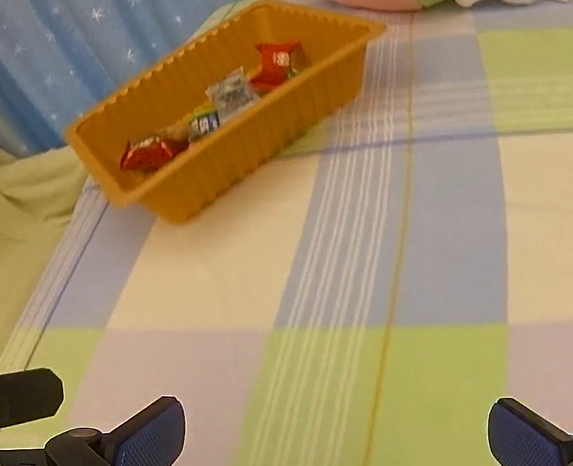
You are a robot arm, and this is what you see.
1. Tell which is farther away: the orange ribbed tray at (311, 91) or the checked tablecloth at (547, 230).
orange ribbed tray
2. Which one is closer to the lens, the spot at pixel (566, 81) or the spot at pixel (11, 89), in this image?
spot at pixel (566, 81)
3. How much is the distance from the orange ribbed tray at (311, 91) to the checked tablecloth at (547, 230)? Report lengths in mm. Number only.
223
4. Tell me if the spot at pixel (523, 274) is nearer to the camera than 500 mm.
yes
5. Check whether the spot at pixel (183, 327) lies at a greater depth than the spot at pixel (155, 113).
no
6. Depth estimate for the spot at pixel (363, 112), please. Report lengths in mm. Number only.
455
7. Estimate how far from the lens the spot at pixel (235, 108) is. Report lengths in mm. Number only.
468
